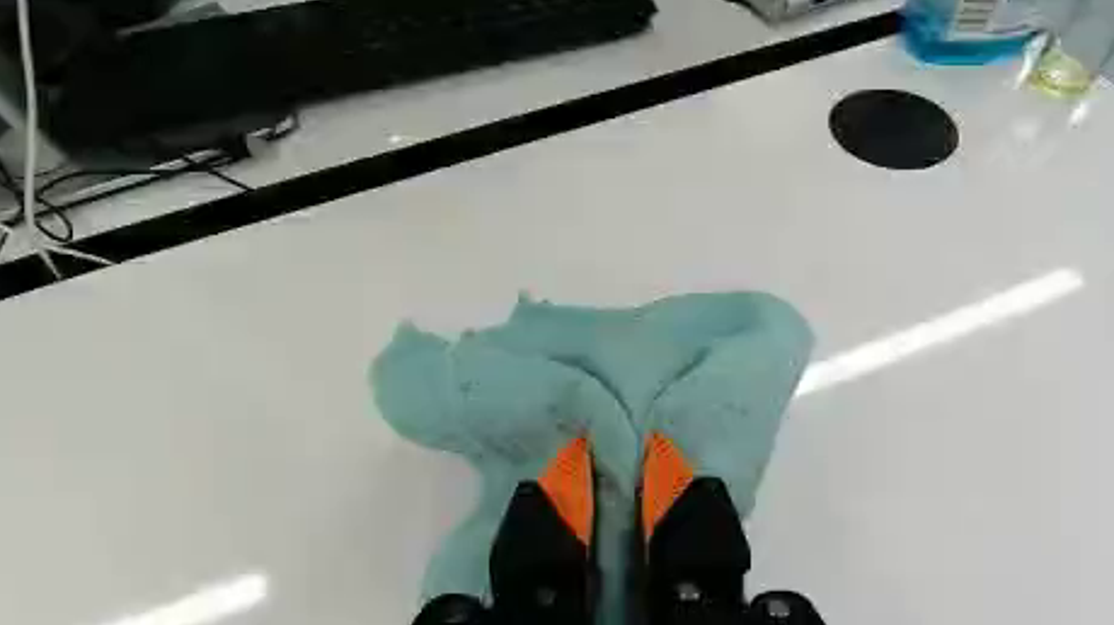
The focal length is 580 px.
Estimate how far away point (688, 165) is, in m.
0.403
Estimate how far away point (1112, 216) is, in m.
0.374
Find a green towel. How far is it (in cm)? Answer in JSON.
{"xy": [490, 396], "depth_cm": 18.1}
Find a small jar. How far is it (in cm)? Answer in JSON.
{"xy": [1107, 1], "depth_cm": 38.1}
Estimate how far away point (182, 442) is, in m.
0.298
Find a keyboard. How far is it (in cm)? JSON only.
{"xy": [381, 47], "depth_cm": 42.5}
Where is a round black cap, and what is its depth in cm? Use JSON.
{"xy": [894, 132], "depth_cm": 41.7}
